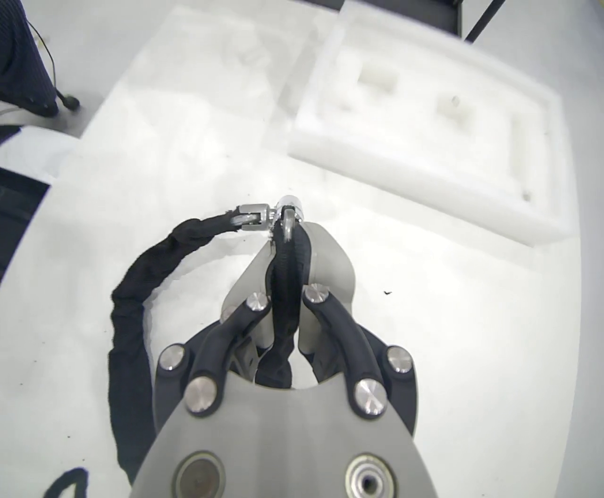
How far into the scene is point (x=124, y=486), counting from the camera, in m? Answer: 0.163 m
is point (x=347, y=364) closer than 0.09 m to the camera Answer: yes
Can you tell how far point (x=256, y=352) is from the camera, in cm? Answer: 8.7 cm
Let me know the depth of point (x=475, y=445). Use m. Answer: 0.189 m
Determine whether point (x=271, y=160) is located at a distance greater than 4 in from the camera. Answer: yes
